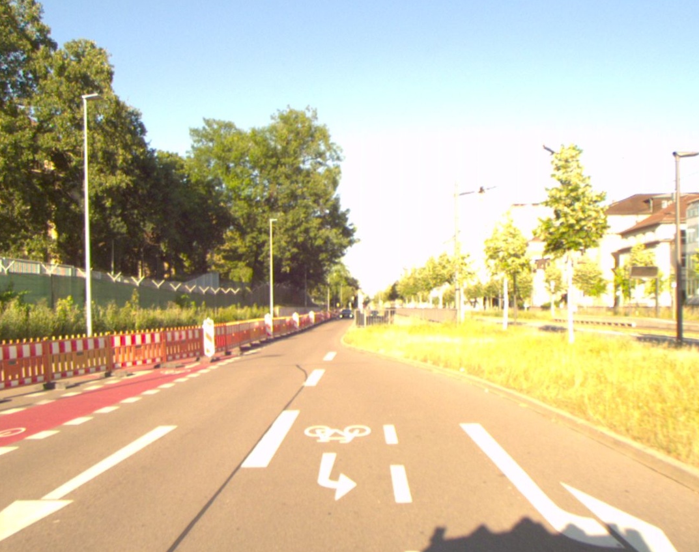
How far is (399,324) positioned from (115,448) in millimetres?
24477

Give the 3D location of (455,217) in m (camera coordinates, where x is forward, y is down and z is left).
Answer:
(40.42, -3.79, -6.85)

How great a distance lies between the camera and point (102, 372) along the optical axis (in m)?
14.3

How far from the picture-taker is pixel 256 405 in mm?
10179

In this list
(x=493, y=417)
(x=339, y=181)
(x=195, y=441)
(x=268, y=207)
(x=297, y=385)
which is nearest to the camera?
(x=195, y=441)

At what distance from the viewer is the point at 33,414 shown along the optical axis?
31.8 feet

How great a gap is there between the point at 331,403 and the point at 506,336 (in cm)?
1511

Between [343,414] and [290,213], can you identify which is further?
[290,213]

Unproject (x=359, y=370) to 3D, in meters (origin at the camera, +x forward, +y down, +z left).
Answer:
(15.17, 2.43, -0.20)

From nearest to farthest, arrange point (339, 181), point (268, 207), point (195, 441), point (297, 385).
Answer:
point (195, 441) < point (297, 385) < point (268, 207) < point (339, 181)

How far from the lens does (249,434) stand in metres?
7.68

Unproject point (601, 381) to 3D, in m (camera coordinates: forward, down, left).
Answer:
(10.14, 1.78, -4.16)

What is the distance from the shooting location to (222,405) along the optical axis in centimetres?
1018

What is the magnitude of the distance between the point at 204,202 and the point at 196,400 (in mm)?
53474

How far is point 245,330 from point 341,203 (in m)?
41.6

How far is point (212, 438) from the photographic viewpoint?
756 centimetres

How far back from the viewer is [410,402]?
9.98 meters

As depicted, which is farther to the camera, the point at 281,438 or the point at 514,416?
the point at 514,416

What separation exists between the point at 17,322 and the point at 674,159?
692 inches

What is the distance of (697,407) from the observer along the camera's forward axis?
324 inches

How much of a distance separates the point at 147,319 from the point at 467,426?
59.1ft

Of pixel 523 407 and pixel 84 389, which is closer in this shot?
pixel 523 407

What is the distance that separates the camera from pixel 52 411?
398 inches
